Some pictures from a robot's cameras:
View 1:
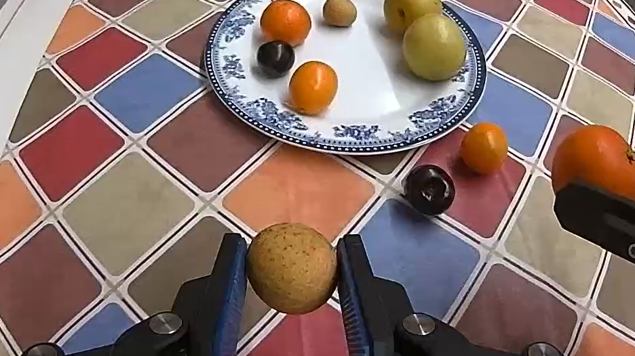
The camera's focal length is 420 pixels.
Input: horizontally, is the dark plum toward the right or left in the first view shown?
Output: Right.
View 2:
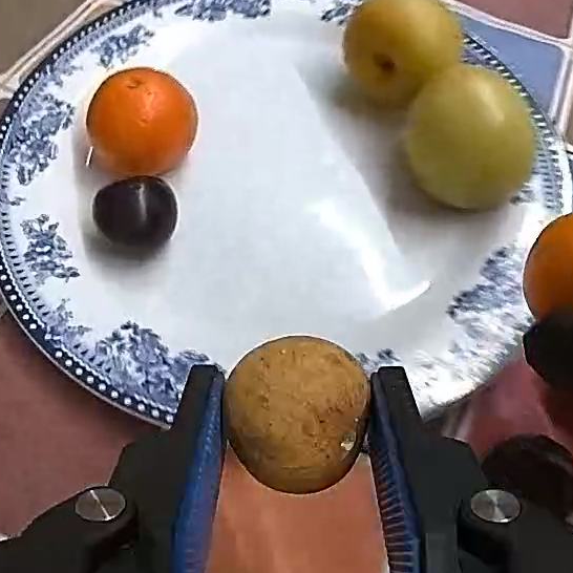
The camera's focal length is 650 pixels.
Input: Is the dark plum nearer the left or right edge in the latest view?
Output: Left.
